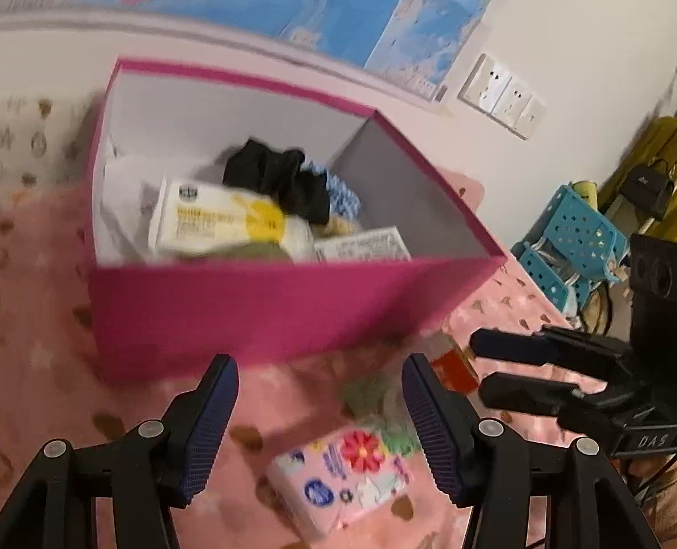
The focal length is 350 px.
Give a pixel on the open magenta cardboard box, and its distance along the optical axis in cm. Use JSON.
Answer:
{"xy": [273, 315], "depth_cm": 17.0}

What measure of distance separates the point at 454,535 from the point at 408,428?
93 mm

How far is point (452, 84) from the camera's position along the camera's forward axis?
442 millimetres

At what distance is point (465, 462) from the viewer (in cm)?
6.6

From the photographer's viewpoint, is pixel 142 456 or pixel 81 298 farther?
pixel 81 298

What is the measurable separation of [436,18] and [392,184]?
0.240 meters

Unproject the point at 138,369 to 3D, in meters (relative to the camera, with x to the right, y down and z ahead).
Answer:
(-0.105, 0.051, 0.159)

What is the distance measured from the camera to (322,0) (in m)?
0.287

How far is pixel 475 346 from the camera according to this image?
0.657 feet

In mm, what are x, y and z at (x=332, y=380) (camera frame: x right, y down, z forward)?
(-4, 76, 242)

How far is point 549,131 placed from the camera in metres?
0.616

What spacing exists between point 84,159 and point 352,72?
31.9cm

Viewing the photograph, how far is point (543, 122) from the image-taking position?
586mm

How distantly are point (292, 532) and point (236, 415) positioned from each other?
0.078 m

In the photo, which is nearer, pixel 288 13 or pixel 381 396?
pixel 381 396

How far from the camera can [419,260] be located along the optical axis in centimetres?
19.7

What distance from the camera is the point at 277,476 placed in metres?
0.160

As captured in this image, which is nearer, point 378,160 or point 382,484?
point 382,484
